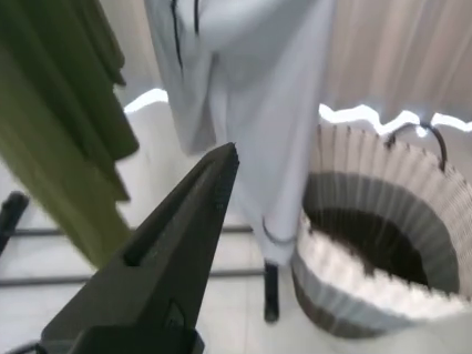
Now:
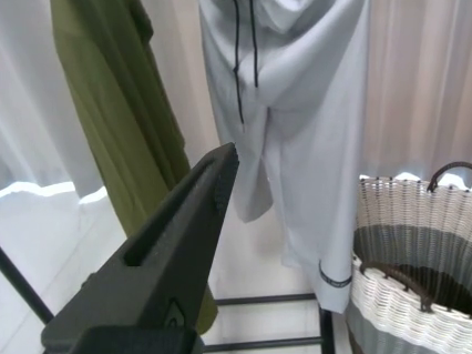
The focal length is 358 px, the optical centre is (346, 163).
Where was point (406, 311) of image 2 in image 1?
[348, 272]
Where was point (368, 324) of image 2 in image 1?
[311, 274]
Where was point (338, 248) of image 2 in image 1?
[286, 212]
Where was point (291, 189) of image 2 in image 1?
[239, 142]
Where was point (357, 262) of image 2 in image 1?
[305, 222]
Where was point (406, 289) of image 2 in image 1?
[351, 253]
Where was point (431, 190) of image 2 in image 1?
[388, 145]
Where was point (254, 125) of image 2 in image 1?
[195, 69]
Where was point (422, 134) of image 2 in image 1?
[387, 70]
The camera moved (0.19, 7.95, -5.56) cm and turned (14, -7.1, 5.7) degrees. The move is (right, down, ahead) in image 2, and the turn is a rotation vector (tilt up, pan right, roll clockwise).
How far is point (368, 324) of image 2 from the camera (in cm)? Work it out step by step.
Match in image 1: (311, 274)
Lens distortion: small
Without the rotation = (311, 274) rotated by (-14, 7.1, -5.7) degrees = (371, 381)
Disparity in y = 381 − 324 = 57 px
Pixels from centre = 381 − 163 = 218 px
Depth = (focal length × move down − pixels from centre × move ahead) / disparity = (358 × 7.95 − 218 × (-5.56)) / 57 = (2846.1 − (-1212.08)) / 57 = 4058.18 / 57 = 71.2 cm
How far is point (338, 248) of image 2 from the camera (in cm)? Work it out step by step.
Match in image 1: (286, 212)
Lens distortion: small
Without the rotation = (286, 212) rotated by (-14, 7.1, -5.7) degrees = (338, 309)
Disparity in y = 309 − 248 = 61 px
Pixels from centre = 309 − 163 = 146 px
Depth = (focal length × move down − pixels from centre × move ahead) / disparity = (358 × 7.95 − 146 × (-5.56)) / 61 = (2846.1 − (-811.76)) / 61 = 3657.86 / 61 = 60.0 cm
